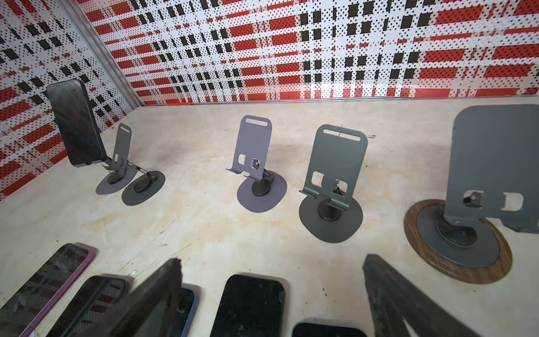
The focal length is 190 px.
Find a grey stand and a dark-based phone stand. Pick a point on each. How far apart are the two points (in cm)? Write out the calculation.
Grey stand: at (495, 158), depth ≈ 16.3 cm
Dark-based phone stand: at (262, 190), depth ≈ 31.7 cm
Gap across the image ≈ 21.4 cm
Depth gap = 31.7 - 16.3 = 15.4 cm
Total distance = √(gap across the image² + depth gap²) = √(21.4² + 15.4²) = 26.4 cm
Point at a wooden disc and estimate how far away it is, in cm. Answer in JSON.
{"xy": [487, 275], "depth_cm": 18.6}
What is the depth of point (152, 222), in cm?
32.0
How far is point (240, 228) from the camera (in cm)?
28.1
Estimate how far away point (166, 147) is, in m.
0.482
